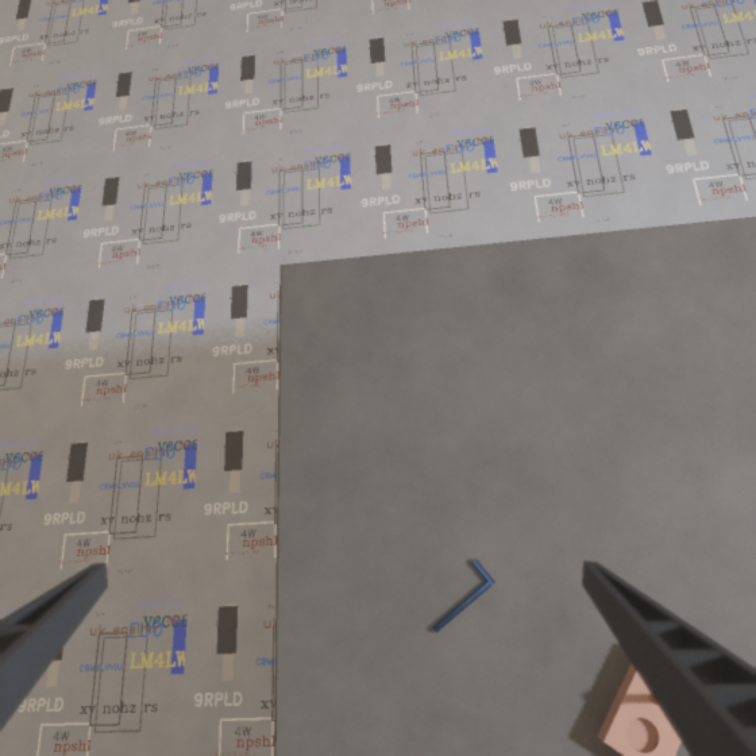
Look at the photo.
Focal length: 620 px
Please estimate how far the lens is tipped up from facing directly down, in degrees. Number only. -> 21
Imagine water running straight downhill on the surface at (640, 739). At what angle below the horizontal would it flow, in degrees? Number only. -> 0
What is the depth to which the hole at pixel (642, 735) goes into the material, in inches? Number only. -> 0.2
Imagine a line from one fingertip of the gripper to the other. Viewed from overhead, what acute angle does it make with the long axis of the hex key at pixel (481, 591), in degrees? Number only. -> 38
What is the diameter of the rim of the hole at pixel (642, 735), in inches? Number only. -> 0.7
